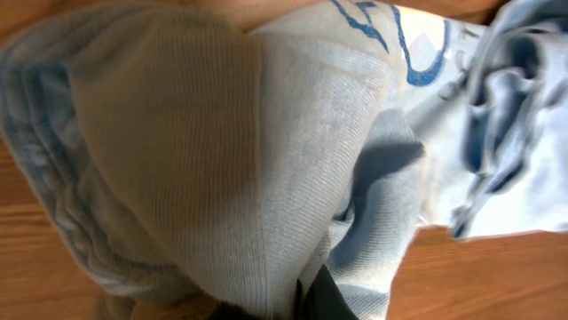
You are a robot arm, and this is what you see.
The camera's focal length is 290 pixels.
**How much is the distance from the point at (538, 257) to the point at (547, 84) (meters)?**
0.200

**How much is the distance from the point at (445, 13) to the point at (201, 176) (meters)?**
0.181

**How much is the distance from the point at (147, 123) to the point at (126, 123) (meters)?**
0.012

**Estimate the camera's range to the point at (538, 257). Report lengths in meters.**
0.295

